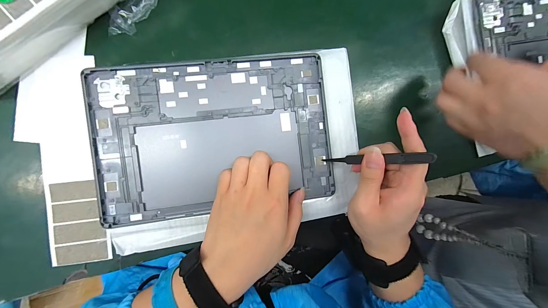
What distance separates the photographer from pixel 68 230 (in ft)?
0.819

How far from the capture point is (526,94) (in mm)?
200

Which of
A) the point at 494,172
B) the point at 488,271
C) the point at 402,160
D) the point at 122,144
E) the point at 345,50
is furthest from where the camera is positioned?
the point at 494,172

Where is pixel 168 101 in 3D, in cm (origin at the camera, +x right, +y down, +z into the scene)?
(-11.5, -5.7, 25.9)

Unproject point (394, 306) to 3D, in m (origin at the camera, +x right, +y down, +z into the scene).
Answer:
(0.133, 0.169, 0.262)

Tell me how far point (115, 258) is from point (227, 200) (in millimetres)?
142

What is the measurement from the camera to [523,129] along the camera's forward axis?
205 millimetres

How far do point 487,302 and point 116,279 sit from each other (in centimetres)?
53.5

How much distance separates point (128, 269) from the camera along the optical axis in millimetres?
366

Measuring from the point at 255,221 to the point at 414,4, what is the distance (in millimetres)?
333

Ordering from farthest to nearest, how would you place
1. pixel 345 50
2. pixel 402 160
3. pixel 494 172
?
pixel 494 172 → pixel 345 50 → pixel 402 160

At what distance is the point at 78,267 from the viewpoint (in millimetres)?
253

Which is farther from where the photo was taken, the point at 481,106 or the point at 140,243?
the point at 140,243

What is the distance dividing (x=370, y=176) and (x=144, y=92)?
24.9 centimetres

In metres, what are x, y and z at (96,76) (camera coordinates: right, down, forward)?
(-0.185, -0.080, 0.247)

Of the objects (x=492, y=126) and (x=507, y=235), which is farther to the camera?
(x=507, y=235)

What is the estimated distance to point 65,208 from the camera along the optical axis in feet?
0.828

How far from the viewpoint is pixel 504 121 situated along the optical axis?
214mm

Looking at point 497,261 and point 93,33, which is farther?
point 497,261

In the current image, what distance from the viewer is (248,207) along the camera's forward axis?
22.1 cm

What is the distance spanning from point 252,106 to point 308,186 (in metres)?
0.113

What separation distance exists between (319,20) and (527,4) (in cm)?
26.5

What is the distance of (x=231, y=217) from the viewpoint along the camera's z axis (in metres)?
0.220
